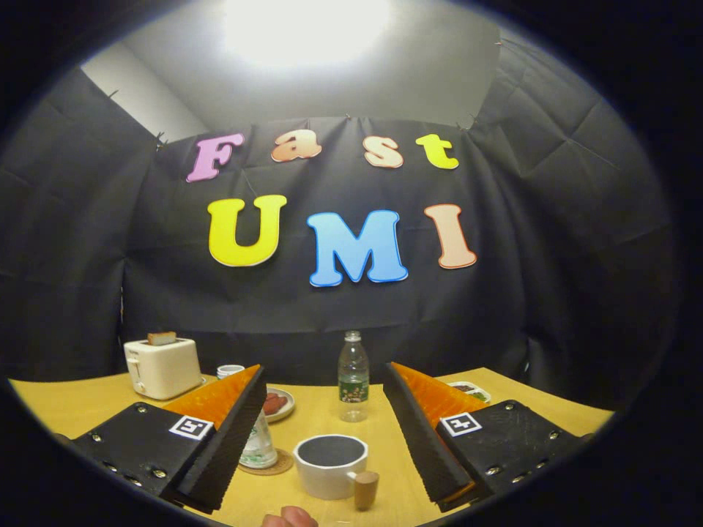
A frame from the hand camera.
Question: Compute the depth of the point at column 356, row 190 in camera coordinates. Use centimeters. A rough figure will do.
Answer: 88 cm

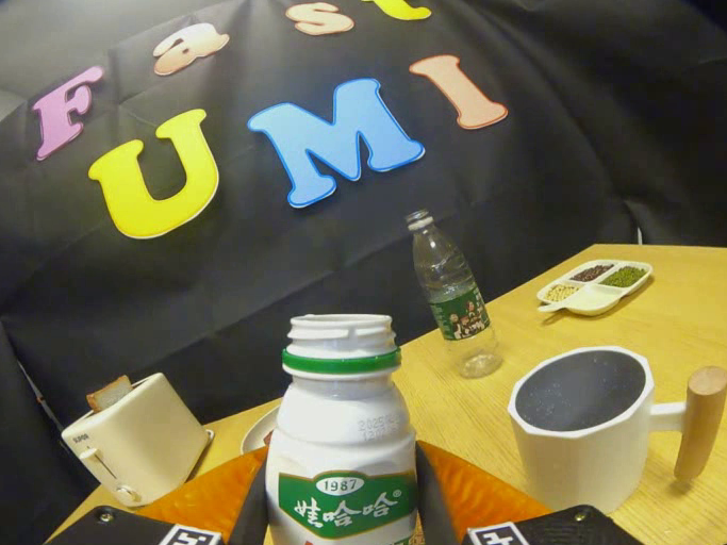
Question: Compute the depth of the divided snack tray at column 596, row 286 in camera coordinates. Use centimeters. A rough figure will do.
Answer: 41 cm

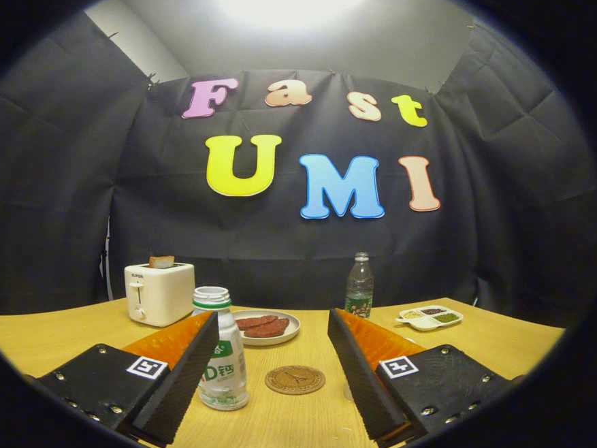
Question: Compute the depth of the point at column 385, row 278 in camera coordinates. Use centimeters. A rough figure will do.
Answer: 80 cm

